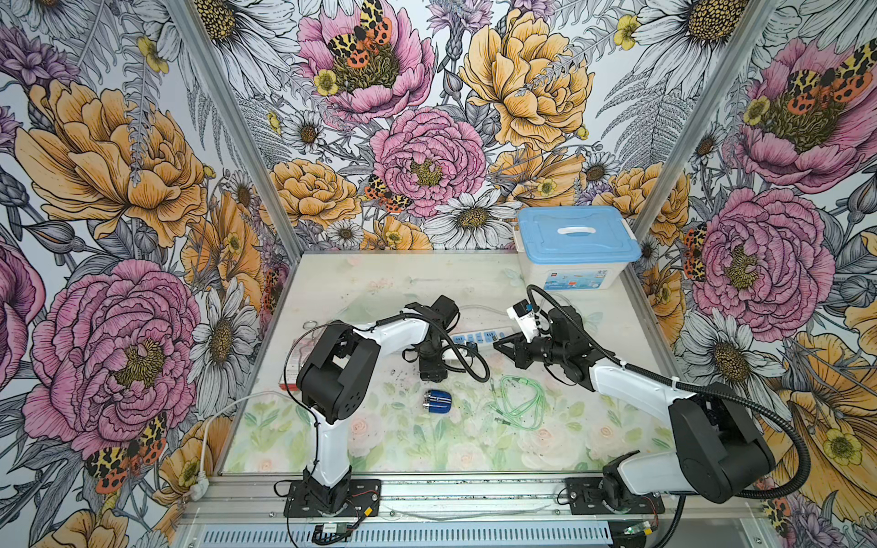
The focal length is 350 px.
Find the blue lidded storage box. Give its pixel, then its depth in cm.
(559, 248), 101.6 cm
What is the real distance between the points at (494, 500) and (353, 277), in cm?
77.3
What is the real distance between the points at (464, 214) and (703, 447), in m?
0.898
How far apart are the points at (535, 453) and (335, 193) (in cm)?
93.0
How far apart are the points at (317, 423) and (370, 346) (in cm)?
16.2
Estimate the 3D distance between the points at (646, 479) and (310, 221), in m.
1.139
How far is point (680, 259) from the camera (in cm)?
100.5
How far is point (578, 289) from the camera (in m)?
1.113
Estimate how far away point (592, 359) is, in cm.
65.7
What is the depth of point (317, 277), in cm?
116.7
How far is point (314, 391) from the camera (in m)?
0.526
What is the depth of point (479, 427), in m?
0.857
